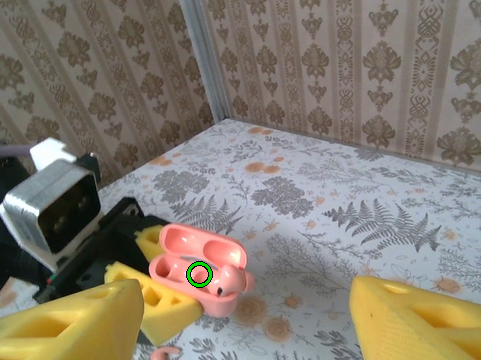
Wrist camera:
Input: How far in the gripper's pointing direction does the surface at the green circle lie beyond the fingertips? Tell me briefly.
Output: 7.5 cm in the pointing direction.
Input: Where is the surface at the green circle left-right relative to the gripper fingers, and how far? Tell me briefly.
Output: 2.8 cm to the left, approximately.
